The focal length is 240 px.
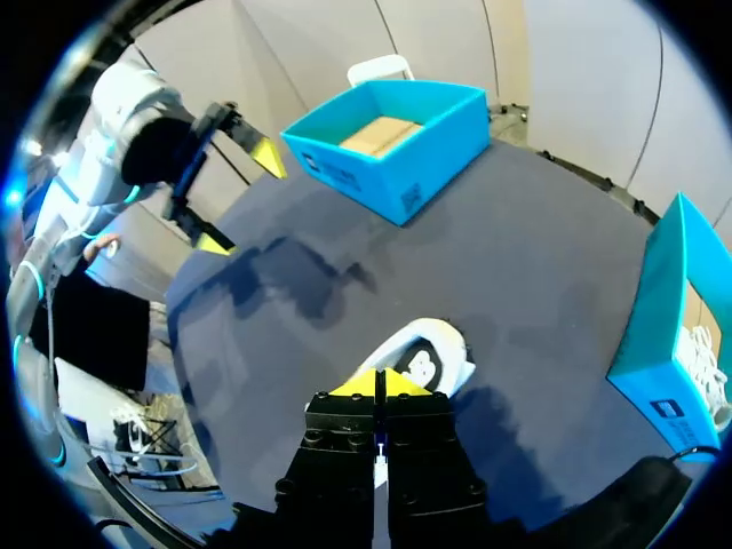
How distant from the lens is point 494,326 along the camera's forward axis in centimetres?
28.9

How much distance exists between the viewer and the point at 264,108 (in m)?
1.118

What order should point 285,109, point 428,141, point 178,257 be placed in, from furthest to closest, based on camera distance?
point 178,257 → point 285,109 → point 428,141

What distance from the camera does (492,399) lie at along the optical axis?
0.250 meters

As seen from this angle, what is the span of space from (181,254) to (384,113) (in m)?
1.854

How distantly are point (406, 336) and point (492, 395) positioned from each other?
5.61 inches

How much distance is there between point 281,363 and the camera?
359 millimetres

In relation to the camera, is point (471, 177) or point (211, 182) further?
point (211, 182)

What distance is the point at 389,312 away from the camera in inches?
13.53

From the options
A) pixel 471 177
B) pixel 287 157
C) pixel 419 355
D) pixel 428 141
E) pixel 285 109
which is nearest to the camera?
pixel 419 355

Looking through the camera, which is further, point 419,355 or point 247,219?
point 247,219

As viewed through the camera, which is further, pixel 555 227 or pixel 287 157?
pixel 287 157

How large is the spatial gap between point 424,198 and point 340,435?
1.288 feet

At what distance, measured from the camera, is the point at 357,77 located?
1232mm

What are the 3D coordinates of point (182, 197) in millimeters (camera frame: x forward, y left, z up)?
(178, 211, 89)

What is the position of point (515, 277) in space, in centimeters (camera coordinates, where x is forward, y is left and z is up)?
(30.7, -19.0, 0.6)

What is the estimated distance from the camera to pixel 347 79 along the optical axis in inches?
50.22

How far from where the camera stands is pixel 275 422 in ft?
1.030

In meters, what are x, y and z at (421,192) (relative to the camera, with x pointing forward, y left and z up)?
(0.380, -0.066, 0.148)

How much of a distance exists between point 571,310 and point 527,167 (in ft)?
0.984

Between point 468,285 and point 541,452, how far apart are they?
10.19 inches

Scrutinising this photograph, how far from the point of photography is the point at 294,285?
421 mm

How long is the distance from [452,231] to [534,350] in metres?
0.221
